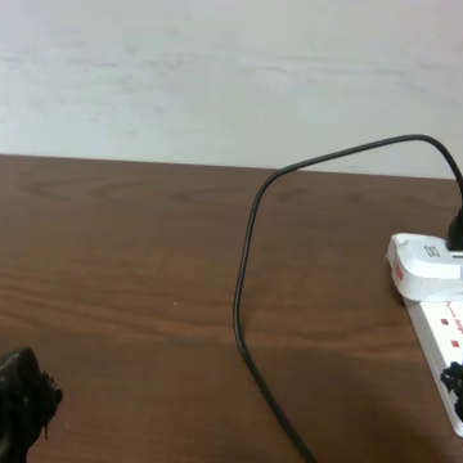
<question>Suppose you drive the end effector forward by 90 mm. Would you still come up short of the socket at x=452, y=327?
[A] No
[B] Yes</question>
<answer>B</answer>
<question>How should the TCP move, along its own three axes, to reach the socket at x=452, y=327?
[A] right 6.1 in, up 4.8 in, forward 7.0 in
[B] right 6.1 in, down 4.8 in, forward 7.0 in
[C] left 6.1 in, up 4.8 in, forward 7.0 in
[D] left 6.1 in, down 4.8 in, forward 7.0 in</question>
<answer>B</answer>
